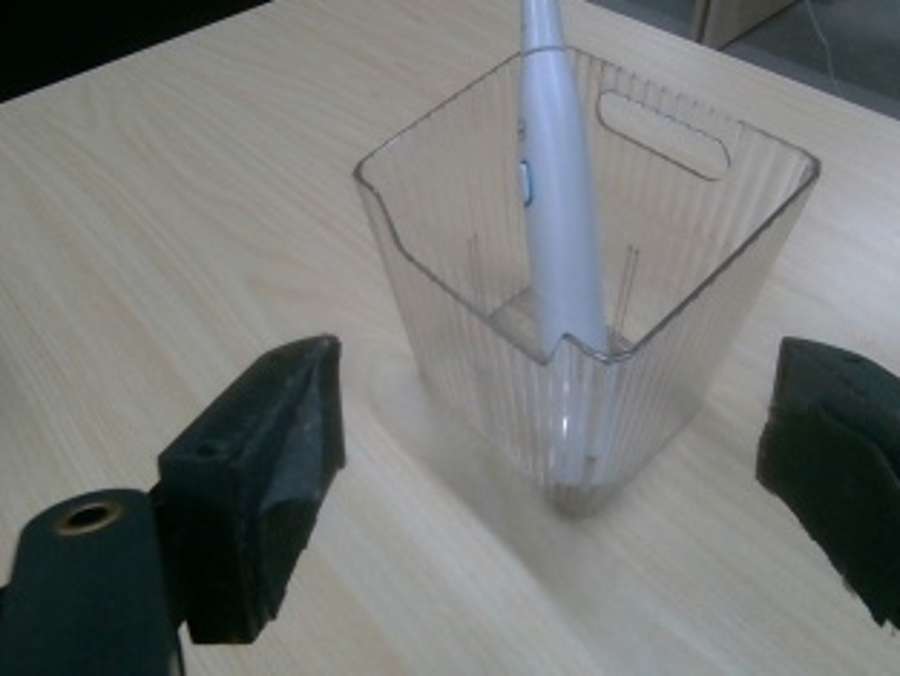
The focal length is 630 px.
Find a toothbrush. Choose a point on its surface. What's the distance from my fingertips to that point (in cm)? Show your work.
Where the fingertips would meet: at (545, 366), depth ≈ 11.2 cm
Toothbrush: at (559, 191), depth ≈ 20.7 cm
Ahead = object depth - fingertip depth = 20.7 - 11.2 = 9.5 cm
Right of the fingertips ≈ 1.2 cm
Down from the fingertips ≈ -5.3 cm
Total distance = √(ahead² + right² + down²) = √(9.5² + 1.2² + (-5.3)²) = 10.9 cm
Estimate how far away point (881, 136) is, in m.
0.378
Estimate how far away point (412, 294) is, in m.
0.215
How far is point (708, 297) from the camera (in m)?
0.163
